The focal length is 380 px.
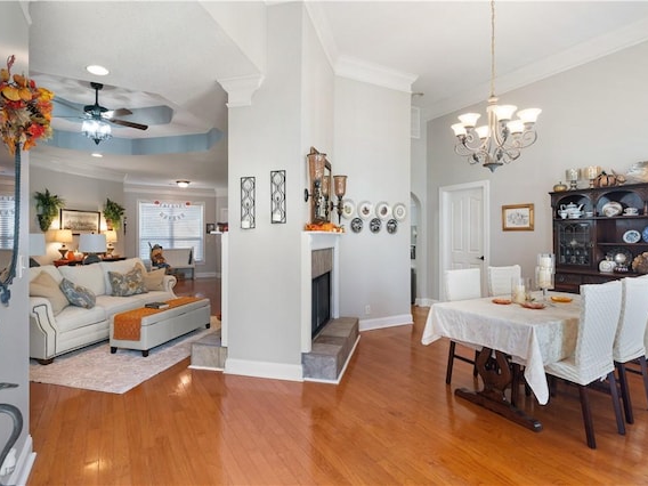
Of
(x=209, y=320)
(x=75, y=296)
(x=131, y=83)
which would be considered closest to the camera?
(x=131, y=83)

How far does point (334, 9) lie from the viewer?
387cm

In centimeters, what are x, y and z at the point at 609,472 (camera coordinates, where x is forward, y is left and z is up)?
(213, -157, -126)

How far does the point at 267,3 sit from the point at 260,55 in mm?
519

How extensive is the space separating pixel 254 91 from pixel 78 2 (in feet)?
4.91

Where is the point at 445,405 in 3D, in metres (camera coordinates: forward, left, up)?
(2.95, -0.93, -1.25)

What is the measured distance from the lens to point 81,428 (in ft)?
8.35

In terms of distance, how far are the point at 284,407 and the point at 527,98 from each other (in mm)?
5153

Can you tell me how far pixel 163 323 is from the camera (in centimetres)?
430

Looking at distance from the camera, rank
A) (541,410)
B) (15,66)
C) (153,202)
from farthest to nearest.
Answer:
(153,202)
(541,410)
(15,66)

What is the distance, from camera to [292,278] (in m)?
3.44

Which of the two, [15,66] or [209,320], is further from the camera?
[209,320]

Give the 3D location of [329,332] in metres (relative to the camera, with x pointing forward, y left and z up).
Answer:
(4.11, -0.05, -0.97)

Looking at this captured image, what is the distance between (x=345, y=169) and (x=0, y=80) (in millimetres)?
3942

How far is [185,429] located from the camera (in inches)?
100

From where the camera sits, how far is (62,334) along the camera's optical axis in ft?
12.8

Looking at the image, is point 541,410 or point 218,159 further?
point 218,159

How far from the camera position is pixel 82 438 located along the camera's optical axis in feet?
7.93

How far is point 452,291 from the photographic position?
138 inches

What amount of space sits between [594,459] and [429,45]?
14.4 feet

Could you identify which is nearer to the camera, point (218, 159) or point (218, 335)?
point (218, 335)

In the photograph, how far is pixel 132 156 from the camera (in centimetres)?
733

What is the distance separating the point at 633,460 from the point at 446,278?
170 cm
